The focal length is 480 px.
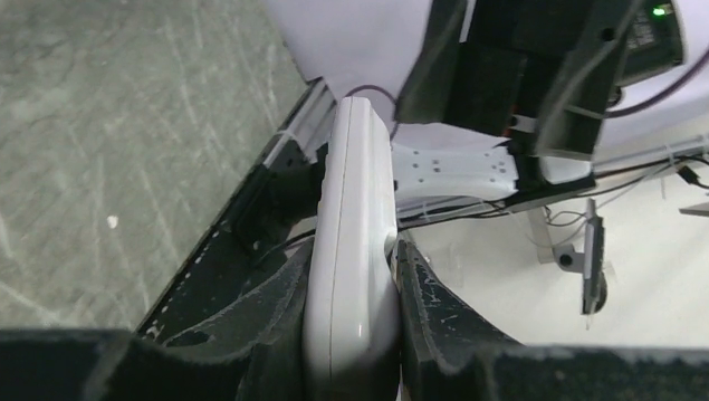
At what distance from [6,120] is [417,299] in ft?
1.19

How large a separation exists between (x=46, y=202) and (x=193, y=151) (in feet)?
0.54

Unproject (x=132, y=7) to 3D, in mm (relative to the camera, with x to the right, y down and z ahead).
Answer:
(-213, -186, 472)

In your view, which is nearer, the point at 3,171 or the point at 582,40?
the point at 582,40

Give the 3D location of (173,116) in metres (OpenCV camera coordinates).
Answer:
(-0.178, -0.083, 0.486)

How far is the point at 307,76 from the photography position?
0.82m

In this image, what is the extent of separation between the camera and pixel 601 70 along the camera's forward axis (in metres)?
0.24

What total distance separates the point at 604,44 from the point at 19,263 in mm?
374

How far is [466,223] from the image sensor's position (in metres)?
0.95

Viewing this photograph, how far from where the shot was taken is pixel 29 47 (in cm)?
37.0

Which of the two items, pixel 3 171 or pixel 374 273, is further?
pixel 3 171

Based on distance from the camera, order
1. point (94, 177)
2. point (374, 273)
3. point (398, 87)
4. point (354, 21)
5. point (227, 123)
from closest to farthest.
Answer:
point (374, 273), point (94, 177), point (227, 123), point (354, 21), point (398, 87)

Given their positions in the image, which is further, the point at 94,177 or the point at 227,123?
the point at 227,123

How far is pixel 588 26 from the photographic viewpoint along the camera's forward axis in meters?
0.23

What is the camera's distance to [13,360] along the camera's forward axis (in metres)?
0.04

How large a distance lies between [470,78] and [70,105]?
311mm

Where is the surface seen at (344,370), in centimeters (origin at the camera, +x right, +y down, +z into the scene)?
(-0.1, 1.5, 4.2)

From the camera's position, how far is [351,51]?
2.544 ft

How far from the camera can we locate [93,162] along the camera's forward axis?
0.39 metres

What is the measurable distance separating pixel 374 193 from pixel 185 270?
0.36m

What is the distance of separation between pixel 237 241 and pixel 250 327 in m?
0.45

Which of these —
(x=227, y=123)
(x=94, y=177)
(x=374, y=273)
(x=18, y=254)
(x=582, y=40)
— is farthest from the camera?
(x=227, y=123)

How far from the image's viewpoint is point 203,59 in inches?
21.68
